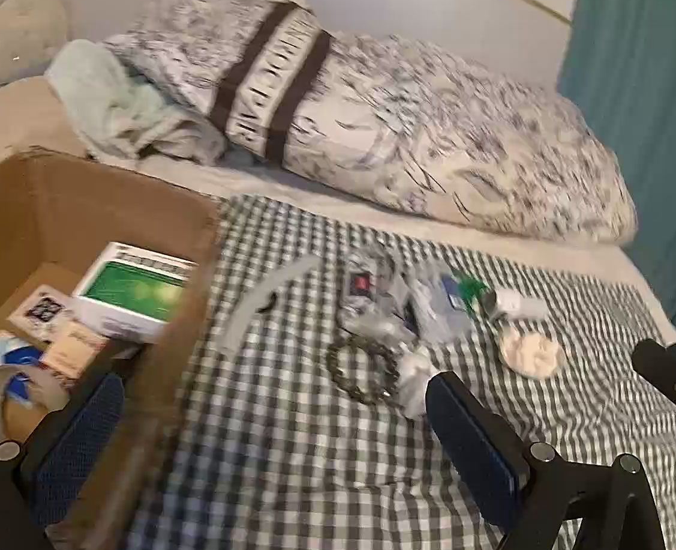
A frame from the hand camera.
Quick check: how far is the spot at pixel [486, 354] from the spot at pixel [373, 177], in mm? The distance is about 310 mm.
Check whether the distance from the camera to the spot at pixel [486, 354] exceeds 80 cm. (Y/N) N
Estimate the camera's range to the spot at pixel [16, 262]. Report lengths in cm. About 27.2 cm.
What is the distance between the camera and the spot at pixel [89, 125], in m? 0.461 m from the camera.
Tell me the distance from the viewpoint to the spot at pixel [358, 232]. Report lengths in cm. Looks like 54.5 cm.
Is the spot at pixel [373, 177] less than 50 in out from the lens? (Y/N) Y
